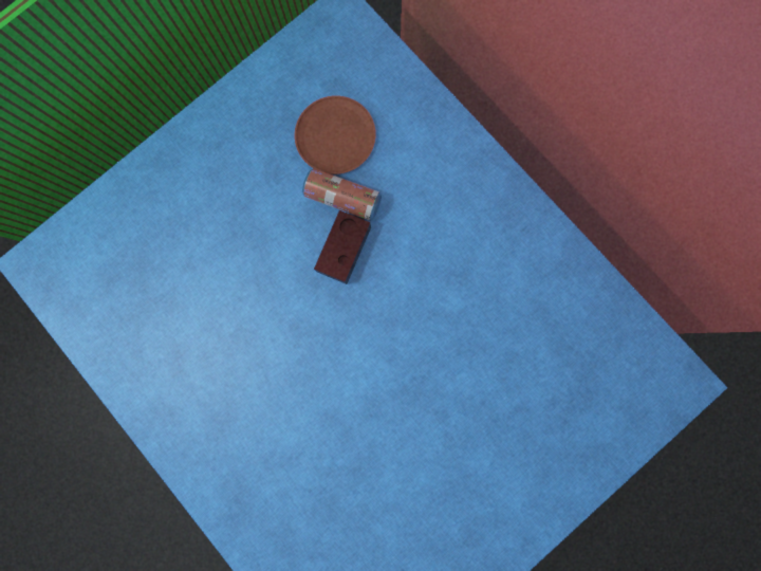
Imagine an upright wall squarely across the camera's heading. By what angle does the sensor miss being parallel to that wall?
84°
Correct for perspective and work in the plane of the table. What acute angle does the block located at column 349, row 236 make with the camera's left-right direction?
67°
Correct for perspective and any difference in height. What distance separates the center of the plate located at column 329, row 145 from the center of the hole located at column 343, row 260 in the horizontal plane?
24.1cm
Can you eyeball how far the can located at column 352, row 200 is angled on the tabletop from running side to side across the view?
21°
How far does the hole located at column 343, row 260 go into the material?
1.3cm
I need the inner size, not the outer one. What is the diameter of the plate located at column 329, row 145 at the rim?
14.4cm
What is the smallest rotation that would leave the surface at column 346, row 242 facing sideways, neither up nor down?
90°
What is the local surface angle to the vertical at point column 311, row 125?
88°
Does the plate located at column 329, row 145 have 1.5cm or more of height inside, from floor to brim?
Nope
